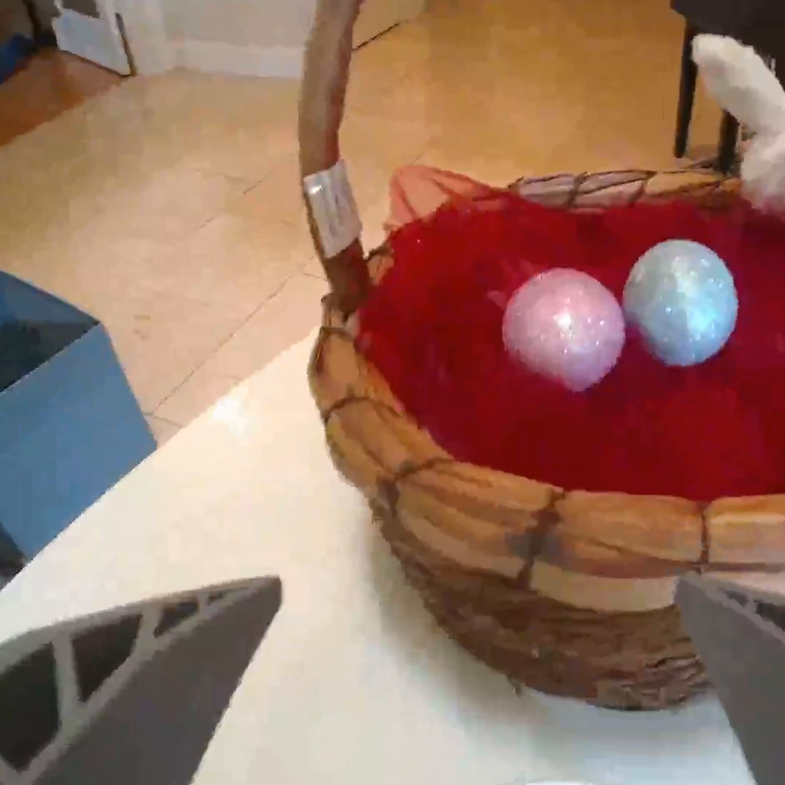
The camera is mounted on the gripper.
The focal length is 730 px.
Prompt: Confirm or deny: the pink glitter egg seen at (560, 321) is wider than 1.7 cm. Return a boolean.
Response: True

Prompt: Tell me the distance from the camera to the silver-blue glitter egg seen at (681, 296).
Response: The silver-blue glitter egg seen at (681, 296) sits about 24.6 cm away.

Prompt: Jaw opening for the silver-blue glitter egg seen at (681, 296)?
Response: Something like 3.9 cm.

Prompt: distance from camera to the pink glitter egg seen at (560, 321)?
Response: 22.7 cm.

